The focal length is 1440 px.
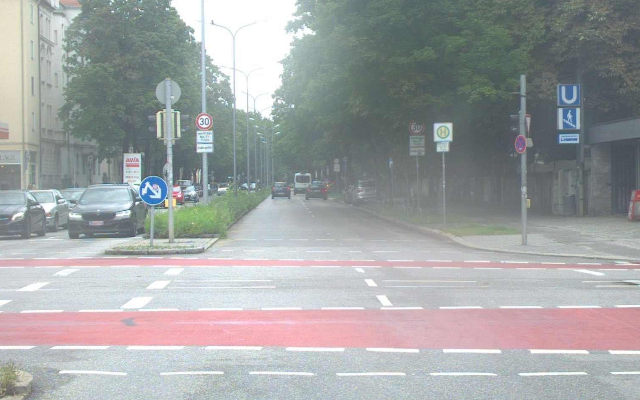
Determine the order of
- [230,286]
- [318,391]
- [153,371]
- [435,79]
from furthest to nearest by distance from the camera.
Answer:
[435,79] → [230,286] → [153,371] → [318,391]

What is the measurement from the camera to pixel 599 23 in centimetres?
4667

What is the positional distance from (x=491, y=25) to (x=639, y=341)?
34.5 m

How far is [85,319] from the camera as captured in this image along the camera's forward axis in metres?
15.9

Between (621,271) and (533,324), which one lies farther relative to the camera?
(621,271)

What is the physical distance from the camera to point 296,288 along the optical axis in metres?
20.1

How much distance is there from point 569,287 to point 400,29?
27789 millimetres

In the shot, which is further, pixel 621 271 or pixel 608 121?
pixel 608 121

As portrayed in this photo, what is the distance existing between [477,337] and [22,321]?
5.06 m

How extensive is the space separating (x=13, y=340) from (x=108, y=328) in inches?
52.2

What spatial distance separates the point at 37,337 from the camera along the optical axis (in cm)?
1393

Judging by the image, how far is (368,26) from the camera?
47.7m

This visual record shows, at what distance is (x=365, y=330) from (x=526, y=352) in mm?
2167

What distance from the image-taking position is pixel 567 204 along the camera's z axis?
52156mm

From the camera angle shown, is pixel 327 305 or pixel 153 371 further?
pixel 327 305

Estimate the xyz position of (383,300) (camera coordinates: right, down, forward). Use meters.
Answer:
(0.80, 1.26, 18.31)

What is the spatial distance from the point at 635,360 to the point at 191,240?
23.0 meters

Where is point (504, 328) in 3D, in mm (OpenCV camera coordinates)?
(1872, 1302, 14716)

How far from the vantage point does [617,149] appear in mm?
47945

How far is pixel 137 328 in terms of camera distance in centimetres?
1489

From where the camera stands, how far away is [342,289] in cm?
1992

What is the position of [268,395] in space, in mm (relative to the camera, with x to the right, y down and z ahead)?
(-366, 1372, 10203)

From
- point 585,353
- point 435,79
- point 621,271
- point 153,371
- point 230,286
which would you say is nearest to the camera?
point 153,371
